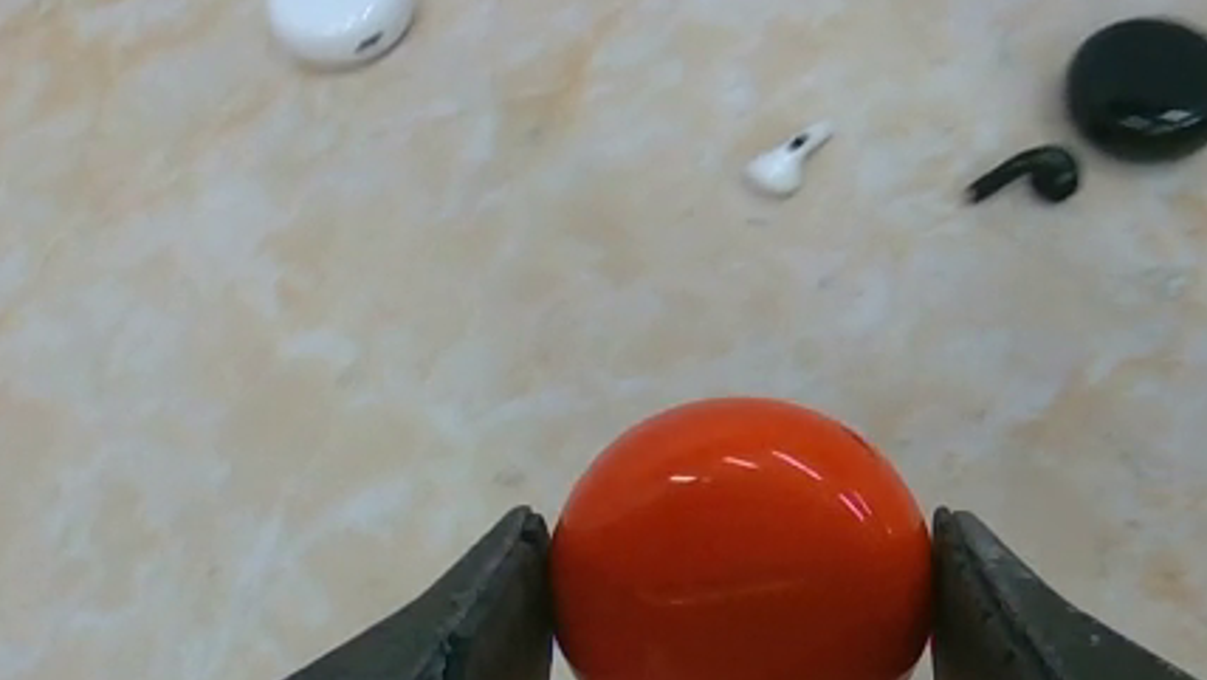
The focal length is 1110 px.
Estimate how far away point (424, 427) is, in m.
0.307
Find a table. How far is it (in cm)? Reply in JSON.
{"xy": [167, 371], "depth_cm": 32.5}
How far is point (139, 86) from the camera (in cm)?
38.7
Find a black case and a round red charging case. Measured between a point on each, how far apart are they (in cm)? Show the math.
Black case: pixel (1152, 91), depth: about 31.8 cm
Round red charging case: pixel (743, 582), depth: about 13.0 cm
Gap across the image: about 16.2 cm
Depth gap = 31.8 - 13.0 = 18.8 cm
Distance = sqrt(gap across the image^2 + depth gap^2) = sqrt(16.2^2 + 18.8^2) = 24.8 cm
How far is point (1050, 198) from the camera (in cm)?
32.1
